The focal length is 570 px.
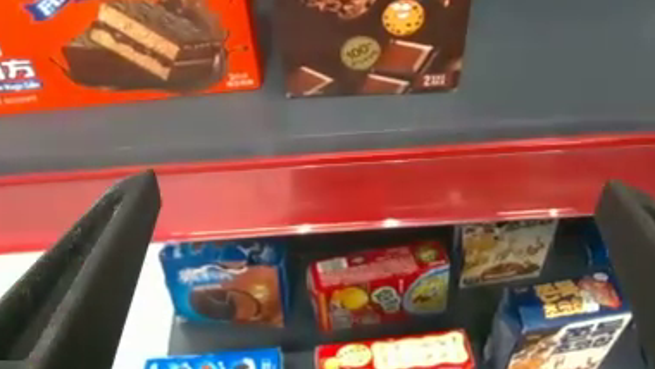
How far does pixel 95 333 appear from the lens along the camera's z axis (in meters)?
0.094

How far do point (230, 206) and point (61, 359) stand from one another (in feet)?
0.589

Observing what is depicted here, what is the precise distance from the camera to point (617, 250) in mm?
115

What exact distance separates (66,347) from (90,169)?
19.6 centimetres

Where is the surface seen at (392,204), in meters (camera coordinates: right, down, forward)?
(0.030, 0.010, 0.264)

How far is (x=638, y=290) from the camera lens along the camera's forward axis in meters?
0.107

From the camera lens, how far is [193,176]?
0.840ft

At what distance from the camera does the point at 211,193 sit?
259 mm

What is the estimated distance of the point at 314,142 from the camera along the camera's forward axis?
27.3 cm

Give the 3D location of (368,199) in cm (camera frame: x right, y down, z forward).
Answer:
(1.9, 0.7, 26.3)

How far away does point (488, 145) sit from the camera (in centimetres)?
26.2

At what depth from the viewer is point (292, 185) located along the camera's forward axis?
0.852ft

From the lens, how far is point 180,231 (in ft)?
0.869

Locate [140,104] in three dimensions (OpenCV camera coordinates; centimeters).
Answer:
(-9.3, -3.9, 28.4)
